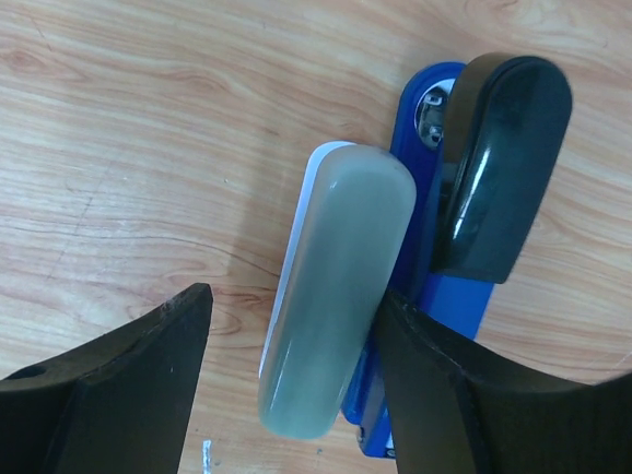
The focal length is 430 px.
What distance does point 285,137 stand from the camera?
0.17m

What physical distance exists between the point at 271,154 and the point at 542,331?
14.6cm

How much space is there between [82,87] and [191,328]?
0.10 m

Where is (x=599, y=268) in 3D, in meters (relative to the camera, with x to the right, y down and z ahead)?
(0.128, 0.014, 0.192)

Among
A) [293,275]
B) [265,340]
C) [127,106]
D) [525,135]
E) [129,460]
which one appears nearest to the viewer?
[129,460]

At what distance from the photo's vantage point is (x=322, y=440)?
192 mm

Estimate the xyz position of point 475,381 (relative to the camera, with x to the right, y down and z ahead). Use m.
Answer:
(0.025, 0.023, 0.066)

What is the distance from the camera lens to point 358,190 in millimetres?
119

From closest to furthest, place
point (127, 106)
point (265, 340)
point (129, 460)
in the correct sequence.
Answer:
1. point (129, 460)
2. point (127, 106)
3. point (265, 340)

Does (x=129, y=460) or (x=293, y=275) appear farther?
(x=293, y=275)

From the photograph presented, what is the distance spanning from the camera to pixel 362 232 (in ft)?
0.40

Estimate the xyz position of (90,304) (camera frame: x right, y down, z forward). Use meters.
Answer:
(-0.091, 0.027, 0.168)

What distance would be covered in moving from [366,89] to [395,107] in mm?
13

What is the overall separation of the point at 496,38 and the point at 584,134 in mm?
56

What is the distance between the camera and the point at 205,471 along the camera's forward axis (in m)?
0.19

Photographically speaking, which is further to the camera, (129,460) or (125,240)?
(125,240)

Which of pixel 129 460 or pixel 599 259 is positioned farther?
pixel 599 259

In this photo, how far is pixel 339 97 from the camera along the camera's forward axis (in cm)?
16.5

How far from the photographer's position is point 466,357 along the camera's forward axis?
8.4cm

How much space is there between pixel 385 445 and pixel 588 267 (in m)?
0.12

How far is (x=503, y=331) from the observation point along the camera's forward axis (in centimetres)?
19.2

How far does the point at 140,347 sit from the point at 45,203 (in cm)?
10.3

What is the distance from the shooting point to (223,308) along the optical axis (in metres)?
0.17
